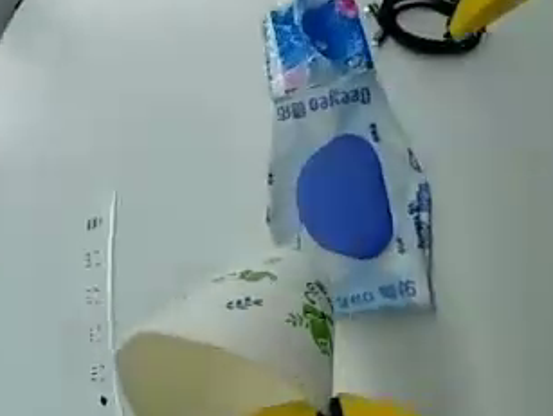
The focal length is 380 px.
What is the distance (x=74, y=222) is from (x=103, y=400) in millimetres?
213

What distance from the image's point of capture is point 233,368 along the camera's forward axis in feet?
0.31

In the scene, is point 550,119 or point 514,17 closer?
point 550,119

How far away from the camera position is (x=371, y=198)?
0.993 ft

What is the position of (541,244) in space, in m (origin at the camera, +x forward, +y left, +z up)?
(0.254, -0.214, -0.027)

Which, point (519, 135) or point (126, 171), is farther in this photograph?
point (126, 171)

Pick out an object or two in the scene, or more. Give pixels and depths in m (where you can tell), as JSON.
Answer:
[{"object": "clear blue-printed packet", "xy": [348, 208]}, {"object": "green-patterned paper cup", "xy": [222, 352], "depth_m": 0.095}]

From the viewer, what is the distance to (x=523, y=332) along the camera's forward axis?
238 millimetres

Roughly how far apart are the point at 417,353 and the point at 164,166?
1.015 feet

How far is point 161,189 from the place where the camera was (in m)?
0.39

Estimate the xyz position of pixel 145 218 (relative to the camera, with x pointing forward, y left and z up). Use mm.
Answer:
(386, 140, -10)

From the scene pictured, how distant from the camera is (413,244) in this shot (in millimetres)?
279

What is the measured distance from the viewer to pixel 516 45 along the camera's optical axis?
12.44 inches

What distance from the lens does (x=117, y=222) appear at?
39.9 centimetres

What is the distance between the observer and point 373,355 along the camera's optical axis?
27.3cm

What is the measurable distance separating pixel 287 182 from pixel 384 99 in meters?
0.12

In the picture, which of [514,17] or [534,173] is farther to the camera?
[514,17]

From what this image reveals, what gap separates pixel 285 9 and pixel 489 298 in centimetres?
37.1
